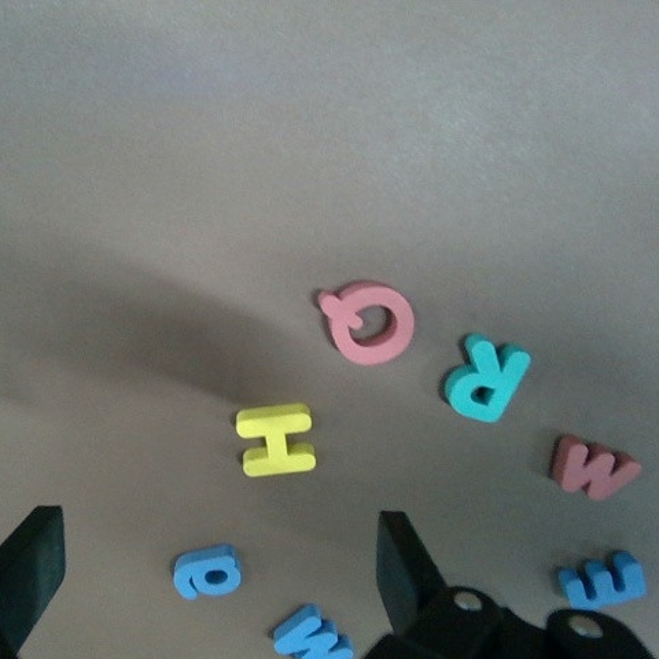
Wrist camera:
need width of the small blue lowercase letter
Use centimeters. approximately 3.4 centimeters
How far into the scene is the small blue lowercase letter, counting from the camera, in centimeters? approximately 26.2 centimeters
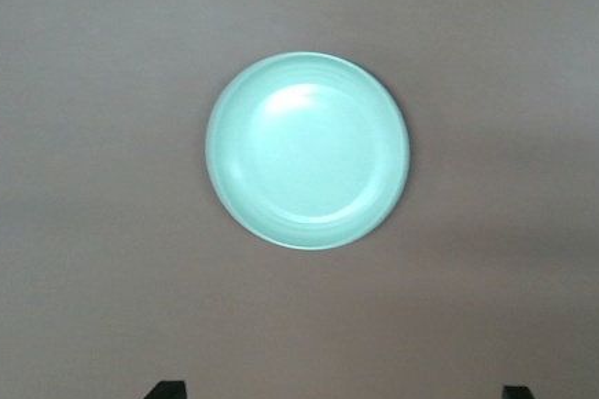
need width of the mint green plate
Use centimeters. approximately 20.5 centimeters
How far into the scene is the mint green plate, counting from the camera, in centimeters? approximately 55.6 centimeters
